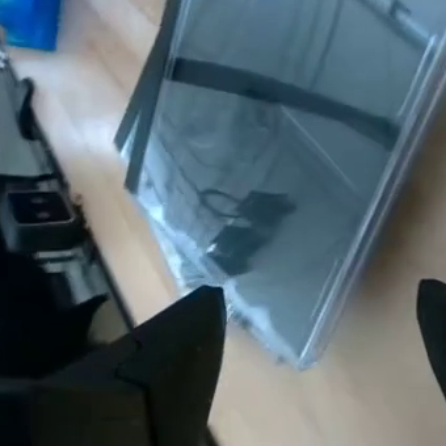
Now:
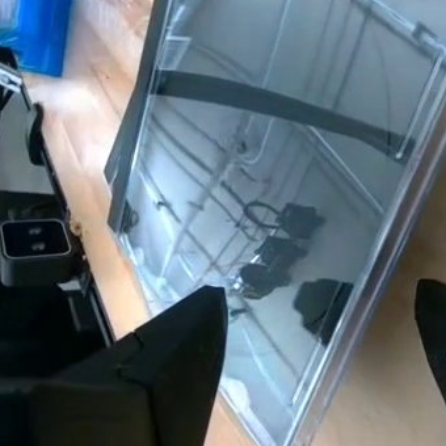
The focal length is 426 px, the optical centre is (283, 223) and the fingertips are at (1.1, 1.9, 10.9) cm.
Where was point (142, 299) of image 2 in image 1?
[155, 259]
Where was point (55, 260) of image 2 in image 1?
[59, 227]
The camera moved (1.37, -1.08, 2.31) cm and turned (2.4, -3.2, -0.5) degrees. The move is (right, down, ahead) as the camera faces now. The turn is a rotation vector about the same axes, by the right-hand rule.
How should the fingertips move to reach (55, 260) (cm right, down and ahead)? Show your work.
Same point in image 1: (59, 227)
Lens distortion: small
Corrected for the turn = (59, 227) rotated by (-2.4, 3.2, 0.5) degrees = (88, 243)
Shift in x = 88 - 55 = 33 px
Pixels from centre = 88 - 283 = -195 px
Depth = (focal length · move right - pixels from centre · move ahead) / shift = (426 · 1.37 - (-195) · 2.31) / 33 = (583.62 - (-450.45)) / 33 = 1034.07 / 33 = 31.3 cm
Right of the camera ≈ -17.0 cm
Down from the camera ≈ 2.7 cm
Offset = (right, down, depth) - fingertips = (-17.0, 2.7, 31.3) - (1.1, 1.9, 10.9) = (-18.1, 0.8, 20.4) cm
Is that point where the fingertips would close? no
